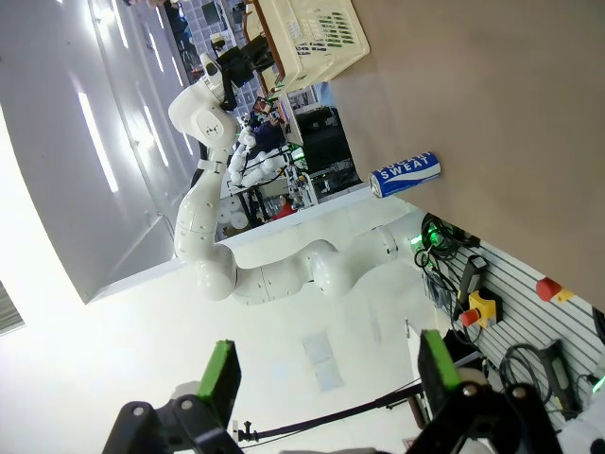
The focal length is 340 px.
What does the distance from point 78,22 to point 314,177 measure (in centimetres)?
329.5

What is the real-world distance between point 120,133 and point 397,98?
11.928ft

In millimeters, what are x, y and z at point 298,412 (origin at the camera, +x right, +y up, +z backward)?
(-33, -1394, -2451)

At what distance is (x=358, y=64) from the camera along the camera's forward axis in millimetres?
756

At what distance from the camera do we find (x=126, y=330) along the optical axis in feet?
6.593

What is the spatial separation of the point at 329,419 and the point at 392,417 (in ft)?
6.632

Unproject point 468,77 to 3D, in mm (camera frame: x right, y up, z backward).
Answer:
(234, 224, -408)

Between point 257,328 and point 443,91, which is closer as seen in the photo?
point 443,91

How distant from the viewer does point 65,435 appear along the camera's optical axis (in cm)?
219.4

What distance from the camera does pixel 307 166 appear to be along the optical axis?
2970 mm

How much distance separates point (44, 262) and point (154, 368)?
3.444 feet

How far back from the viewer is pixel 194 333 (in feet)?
6.862

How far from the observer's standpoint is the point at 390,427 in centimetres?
234.9

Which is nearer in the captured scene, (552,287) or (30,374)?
(552,287)

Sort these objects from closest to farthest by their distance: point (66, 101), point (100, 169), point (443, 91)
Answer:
point (443, 91)
point (66, 101)
point (100, 169)

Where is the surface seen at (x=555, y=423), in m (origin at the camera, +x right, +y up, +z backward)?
(0.597, -0.442, -0.557)

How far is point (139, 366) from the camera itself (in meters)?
2.100

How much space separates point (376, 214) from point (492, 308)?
51.14 inches

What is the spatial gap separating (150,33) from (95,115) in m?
3.260

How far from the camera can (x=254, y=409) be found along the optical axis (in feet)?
7.753

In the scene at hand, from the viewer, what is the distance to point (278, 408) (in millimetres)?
2398

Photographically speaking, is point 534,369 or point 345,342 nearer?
point 534,369

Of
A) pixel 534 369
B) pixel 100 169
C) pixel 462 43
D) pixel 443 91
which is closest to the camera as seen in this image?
pixel 462 43
